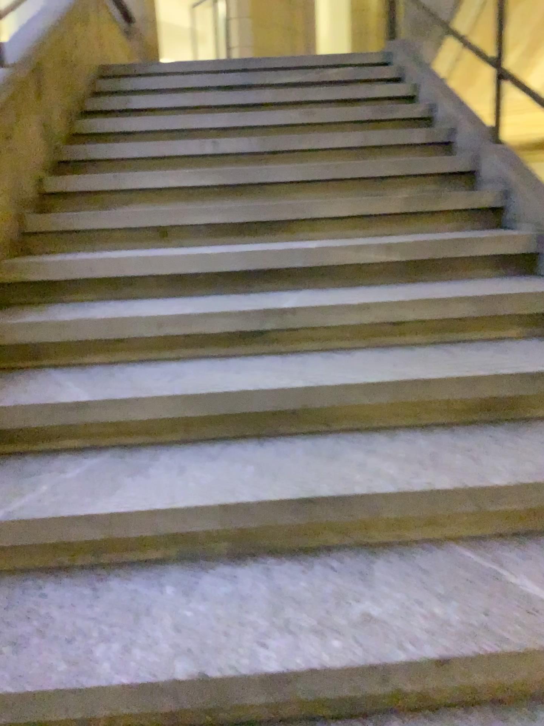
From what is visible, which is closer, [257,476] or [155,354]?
[257,476]

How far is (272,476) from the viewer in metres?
1.42

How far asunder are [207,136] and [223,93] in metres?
0.67

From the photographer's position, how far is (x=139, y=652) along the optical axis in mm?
1085

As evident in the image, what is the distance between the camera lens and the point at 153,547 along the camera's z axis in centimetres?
136

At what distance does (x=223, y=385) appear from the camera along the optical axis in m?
1.63

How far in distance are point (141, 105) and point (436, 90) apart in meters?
1.65

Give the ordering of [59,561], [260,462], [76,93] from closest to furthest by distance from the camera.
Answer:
[59,561] < [260,462] < [76,93]

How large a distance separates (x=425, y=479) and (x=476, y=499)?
12 centimetres

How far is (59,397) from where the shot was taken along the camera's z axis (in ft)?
5.28

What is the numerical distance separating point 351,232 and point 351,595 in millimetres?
1593

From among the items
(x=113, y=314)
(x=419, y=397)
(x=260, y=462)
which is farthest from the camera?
(x=113, y=314)

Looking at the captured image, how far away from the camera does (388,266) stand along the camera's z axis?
89.9 inches

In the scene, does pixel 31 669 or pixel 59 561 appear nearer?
pixel 31 669

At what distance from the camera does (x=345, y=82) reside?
3.62 m

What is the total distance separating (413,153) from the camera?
2824 millimetres

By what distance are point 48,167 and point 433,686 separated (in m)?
2.57

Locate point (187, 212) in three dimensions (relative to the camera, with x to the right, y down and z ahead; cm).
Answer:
(-34, -57, 244)

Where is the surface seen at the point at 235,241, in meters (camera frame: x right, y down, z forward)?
(-0.14, -0.46, 2.44)

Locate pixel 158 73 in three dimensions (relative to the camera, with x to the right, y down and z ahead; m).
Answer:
(-0.72, -1.81, 3.90)

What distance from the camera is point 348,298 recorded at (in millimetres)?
1892

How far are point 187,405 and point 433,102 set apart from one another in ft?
8.07

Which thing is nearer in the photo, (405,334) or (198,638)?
(198,638)
